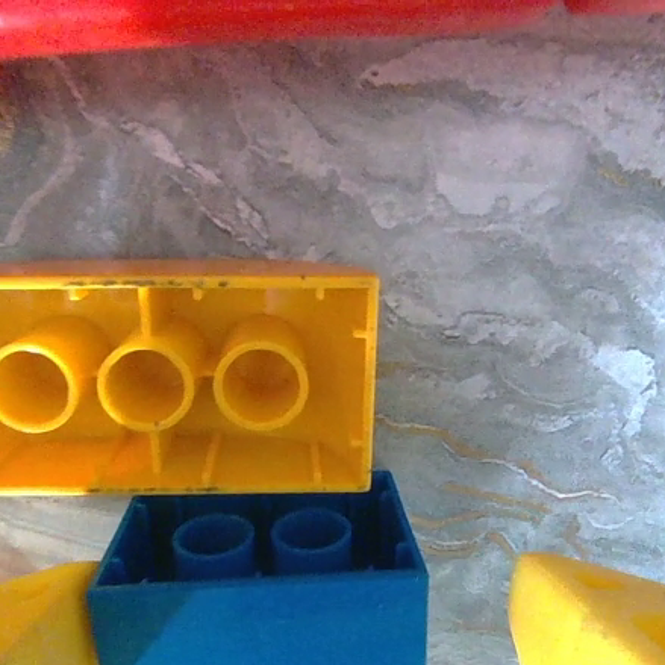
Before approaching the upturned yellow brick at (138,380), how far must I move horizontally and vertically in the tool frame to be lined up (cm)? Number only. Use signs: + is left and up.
(+2.6, +3.2)
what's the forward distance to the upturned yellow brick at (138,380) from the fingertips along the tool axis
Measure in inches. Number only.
0.4
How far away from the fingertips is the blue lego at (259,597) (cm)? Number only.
1.5
